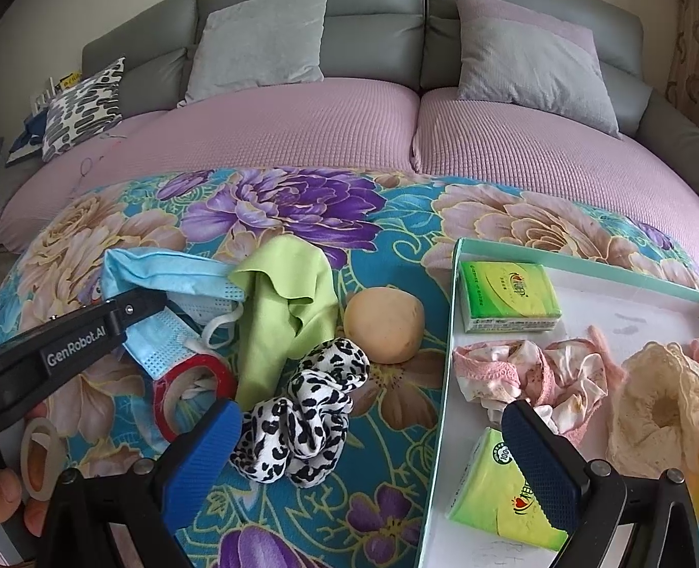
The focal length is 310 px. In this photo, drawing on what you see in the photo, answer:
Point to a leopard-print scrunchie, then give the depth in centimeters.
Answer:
(307,407), 11.4 centimeters

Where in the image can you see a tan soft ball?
[383,325]

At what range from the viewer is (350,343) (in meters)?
0.147

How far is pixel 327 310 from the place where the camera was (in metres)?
0.189

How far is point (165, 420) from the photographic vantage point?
0.467 ft

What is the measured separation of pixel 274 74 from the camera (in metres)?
0.617

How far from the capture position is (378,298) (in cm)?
18.9

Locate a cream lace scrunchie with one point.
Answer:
[663,407]

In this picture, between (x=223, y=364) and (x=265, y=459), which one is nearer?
(x=265, y=459)

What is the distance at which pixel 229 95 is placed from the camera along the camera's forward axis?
0.612 metres

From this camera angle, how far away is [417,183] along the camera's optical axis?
302 mm

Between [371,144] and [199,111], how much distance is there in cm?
44.2

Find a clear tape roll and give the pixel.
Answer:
(161, 400)

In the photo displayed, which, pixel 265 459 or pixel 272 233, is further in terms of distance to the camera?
pixel 272 233

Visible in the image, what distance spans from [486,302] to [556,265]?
0.250 feet

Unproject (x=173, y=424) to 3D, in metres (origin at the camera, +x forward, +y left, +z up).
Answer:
(0.144, 0.102, -0.077)

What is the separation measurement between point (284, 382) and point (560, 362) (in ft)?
0.501

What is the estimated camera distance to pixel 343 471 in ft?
0.454

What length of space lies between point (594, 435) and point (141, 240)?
0.414 m

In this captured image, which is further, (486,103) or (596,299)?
(486,103)

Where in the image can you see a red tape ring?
(190, 387)

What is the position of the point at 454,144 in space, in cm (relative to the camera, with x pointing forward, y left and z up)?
(40.3, -14.8, 20.5)

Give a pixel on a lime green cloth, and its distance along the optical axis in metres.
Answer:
(282, 315), 0.163 metres
